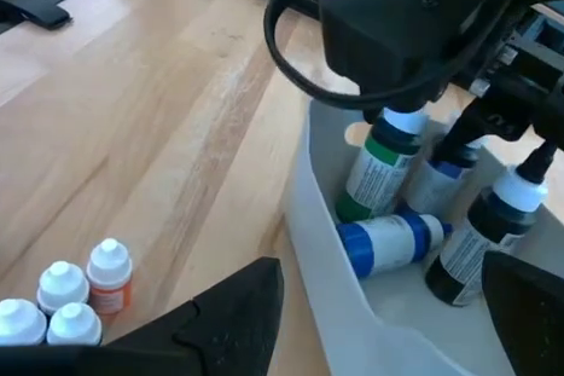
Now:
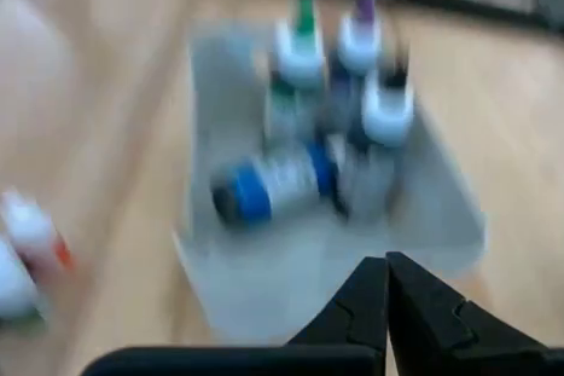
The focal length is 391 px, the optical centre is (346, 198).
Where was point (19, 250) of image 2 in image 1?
[91, 300]
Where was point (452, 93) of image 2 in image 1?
hidden
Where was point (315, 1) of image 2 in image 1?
hidden
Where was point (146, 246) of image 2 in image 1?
hidden
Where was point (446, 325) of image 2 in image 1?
on the gripper
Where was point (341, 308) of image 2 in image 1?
on the gripper
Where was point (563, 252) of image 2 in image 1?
out of view
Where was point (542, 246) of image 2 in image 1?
out of view
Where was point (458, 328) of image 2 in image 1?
on the gripper
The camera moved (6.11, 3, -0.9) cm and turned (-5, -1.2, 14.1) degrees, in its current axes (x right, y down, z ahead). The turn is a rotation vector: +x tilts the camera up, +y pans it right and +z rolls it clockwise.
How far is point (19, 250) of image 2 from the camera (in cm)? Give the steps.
Same point in image 1: (91, 300)
Lens distortion: small
Corrected for the turn = (91, 300) rotated by (5, 1.2, -14.1) degrees = (136, 319)
Disparity in x = 136 − 19 = 117 px
Pixels from centre = 136 − 346 = -210 px
Depth = (focal length × move right − pixels from centre × move ahead) / disparity = (391 × 6.11 − (-210) × (-0.9)) / 117 = (2389.01 − 189) / 117 = 2200.01 / 117 = 18.8 cm
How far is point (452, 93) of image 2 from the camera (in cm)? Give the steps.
Same point in image 1: hidden, so can't triangulate
Depth by eye ≈ 42.4 cm
